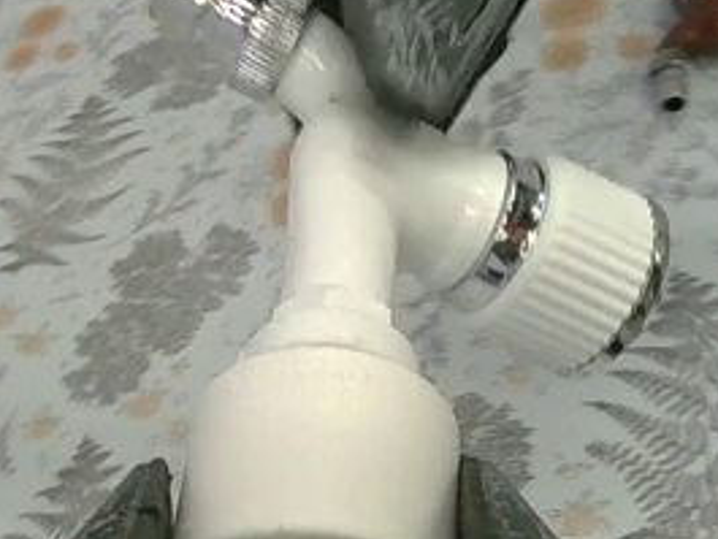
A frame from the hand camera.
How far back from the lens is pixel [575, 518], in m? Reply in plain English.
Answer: From the lens, pixel [575, 518] is about 0.429 m away.
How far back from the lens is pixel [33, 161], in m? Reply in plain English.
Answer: From the lens, pixel [33, 161] is about 0.699 m away.
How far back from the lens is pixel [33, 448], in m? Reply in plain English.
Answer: From the lens, pixel [33, 448] is about 0.537 m away.
